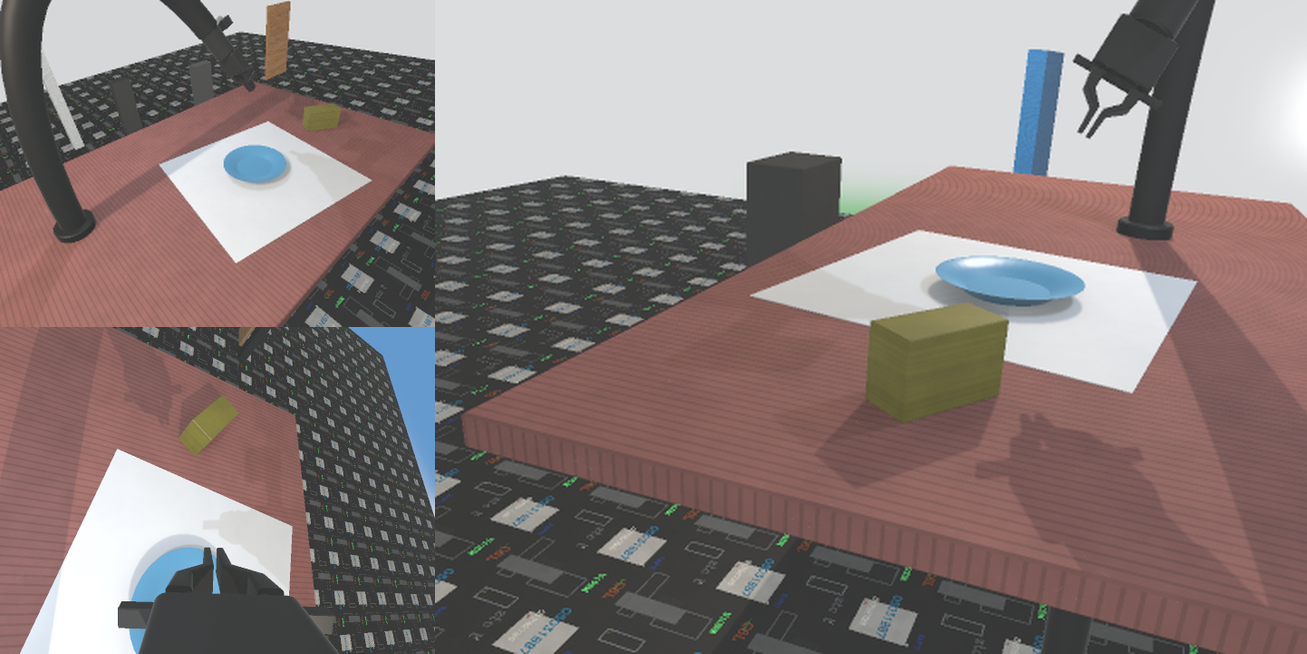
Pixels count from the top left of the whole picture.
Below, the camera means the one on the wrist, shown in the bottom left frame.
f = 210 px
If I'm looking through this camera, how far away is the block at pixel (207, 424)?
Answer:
It's roughly 36.7 cm from the lens.
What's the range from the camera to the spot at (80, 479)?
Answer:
29.4 cm, roughly.
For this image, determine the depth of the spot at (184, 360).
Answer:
Somewhere near 178.9 cm.
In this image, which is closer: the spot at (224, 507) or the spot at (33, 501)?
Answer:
I'd say the spot at (33, 501).
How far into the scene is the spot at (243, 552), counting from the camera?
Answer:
41.4 cm from the camera.
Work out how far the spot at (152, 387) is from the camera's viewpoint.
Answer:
Around 40.8 cm.
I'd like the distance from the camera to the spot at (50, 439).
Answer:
Approximately 28.6 cm.
